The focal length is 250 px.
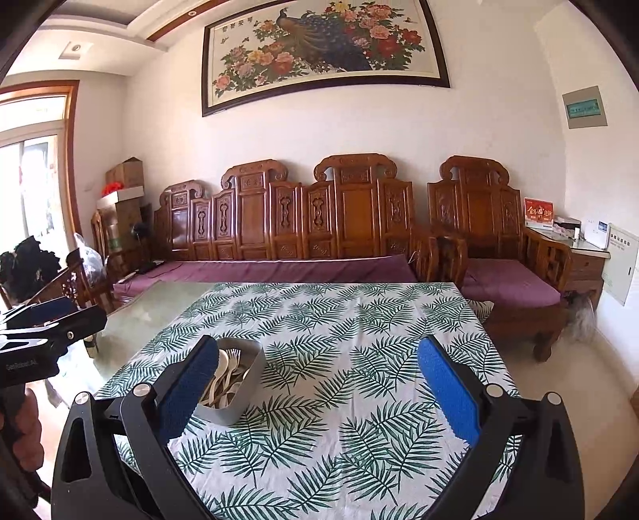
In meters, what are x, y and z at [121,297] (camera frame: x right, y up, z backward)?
(-1.451, -0.198, -1.378)

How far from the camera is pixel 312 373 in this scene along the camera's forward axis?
0.495 metres

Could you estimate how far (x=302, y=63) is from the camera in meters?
1.244

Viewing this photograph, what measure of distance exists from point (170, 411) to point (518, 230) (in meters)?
1.824

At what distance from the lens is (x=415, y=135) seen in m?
1.306

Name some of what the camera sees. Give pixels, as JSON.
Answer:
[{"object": "tin", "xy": [235, 384]}]

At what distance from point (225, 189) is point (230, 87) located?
32.68 inches

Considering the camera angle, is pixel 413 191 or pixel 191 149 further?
pixel 191 149

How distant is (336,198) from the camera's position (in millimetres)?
1491

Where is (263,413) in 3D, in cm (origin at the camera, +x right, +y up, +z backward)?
(-10.1, -26.8, -39.6)

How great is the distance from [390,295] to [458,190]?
997 mm

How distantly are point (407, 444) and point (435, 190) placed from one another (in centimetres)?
142.3

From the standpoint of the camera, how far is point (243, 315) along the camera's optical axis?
745 mm

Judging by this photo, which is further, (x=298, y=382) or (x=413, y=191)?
(x=413, y=191)

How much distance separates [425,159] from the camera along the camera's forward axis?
52.90 inches

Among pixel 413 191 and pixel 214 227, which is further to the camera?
pixel 214 227

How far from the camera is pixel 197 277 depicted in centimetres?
142.0

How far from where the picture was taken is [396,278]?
1.164m
